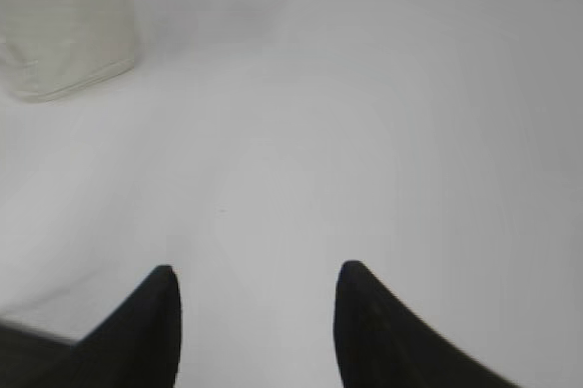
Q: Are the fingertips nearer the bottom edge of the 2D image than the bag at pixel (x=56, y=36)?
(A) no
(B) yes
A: (B)
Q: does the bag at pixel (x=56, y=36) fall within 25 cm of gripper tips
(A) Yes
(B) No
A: (B)
